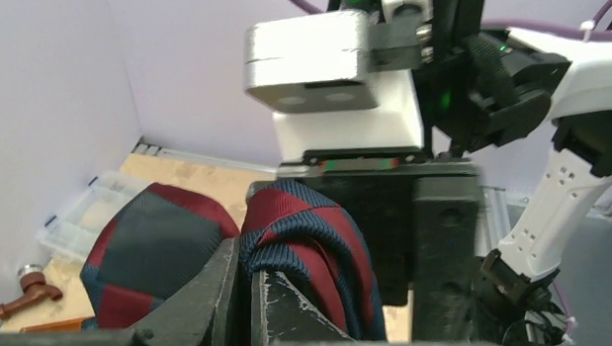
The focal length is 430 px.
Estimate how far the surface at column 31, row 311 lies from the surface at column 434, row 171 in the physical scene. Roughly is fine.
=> 73 centimetres
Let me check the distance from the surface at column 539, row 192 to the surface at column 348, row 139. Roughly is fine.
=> 45 centimetres
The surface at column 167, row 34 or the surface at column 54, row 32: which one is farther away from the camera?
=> the surface at column 167, row 34
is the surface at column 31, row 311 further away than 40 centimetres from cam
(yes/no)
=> yes
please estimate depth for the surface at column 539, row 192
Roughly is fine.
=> 54 centimetres
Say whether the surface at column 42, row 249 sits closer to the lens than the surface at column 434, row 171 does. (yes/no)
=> no
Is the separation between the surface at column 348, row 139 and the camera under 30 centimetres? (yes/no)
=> yes
